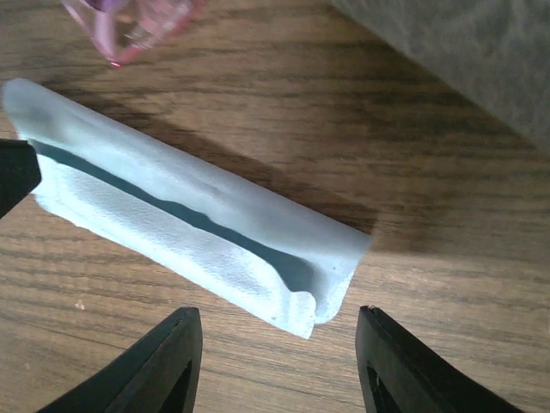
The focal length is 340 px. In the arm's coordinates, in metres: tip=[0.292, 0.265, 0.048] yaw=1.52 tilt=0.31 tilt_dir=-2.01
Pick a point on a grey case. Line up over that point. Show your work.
Grey case: at (464, 52)
Where the gripper would land: (296, 287)
Offset right in the picture ~ 0.033 m
Offset up in the picture ~ 0.069 m
Picture right, in the arm's axes = (cos(yaw), sin(yaw)) = (cos(1.52), sin(1.52)) = (0.051, 0.999)
Picture up, in the arm's axes = (-sin(yaw), cos(yaw)) = (-0.999, 0.051)
Move = offset right * picture right + offset up * picture up = 0.033 * (0.051, 0.999) + 0.069 * (-0.999, 0.051) = (-0.067, 0.036) m
Target = tip + move = (0.292, 0.265) + (-0.067, 0.036) = (0.225, 0.301) m
Length of the move = sqrt((-0.067)**2 + 0.036**2) = 0.076 m
Already lined up (within 0.02 m)? 0.076 >= 0.02, so no
